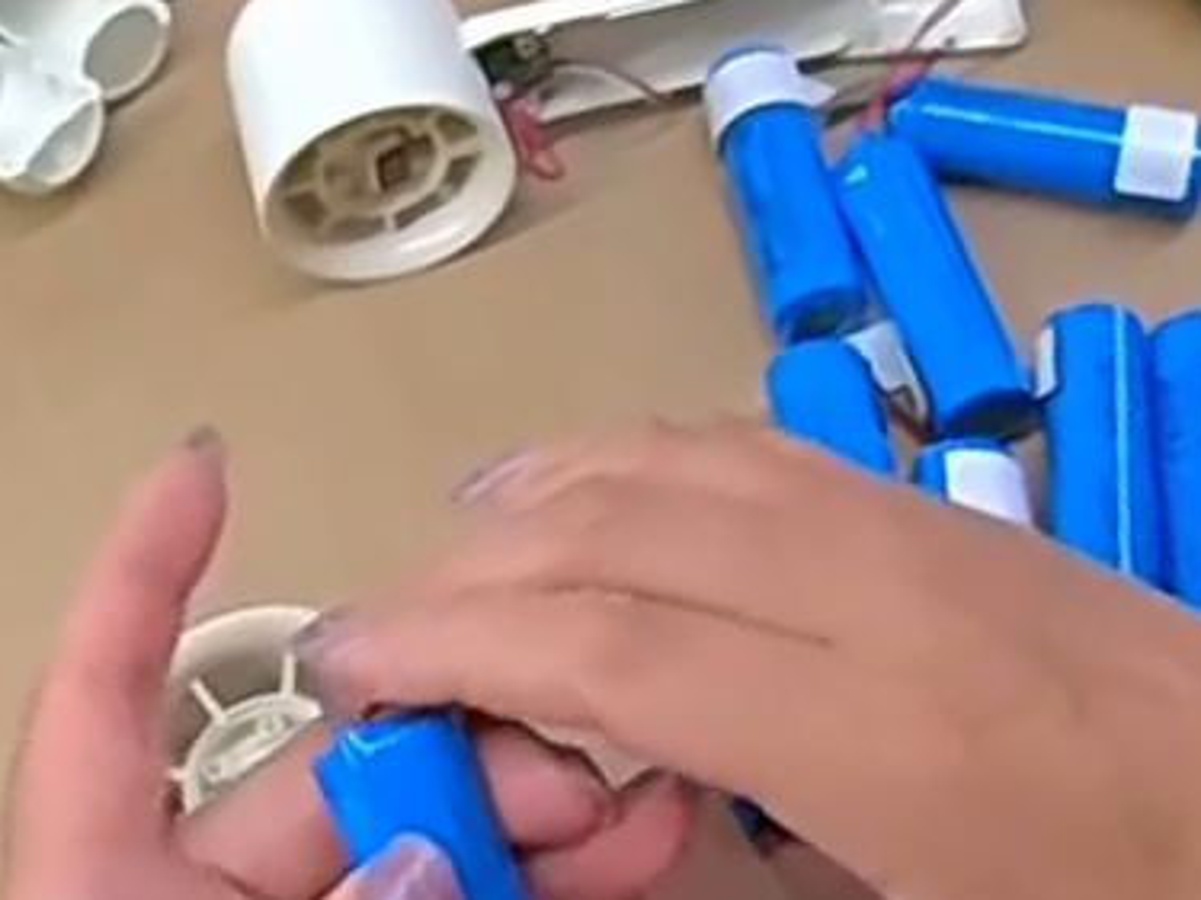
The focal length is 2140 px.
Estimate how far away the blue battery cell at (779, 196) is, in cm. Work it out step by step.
Edge pixels: (746, 50), (823, 337)
Real size ≈ 6.8 cm
Size in the image = sqrt((823 - 746)^2 + (337 - 50)^2) = 297 px
Distance = focal length * real size / size in the image = 2140 * 6.8 / 297 = 49.0 cm
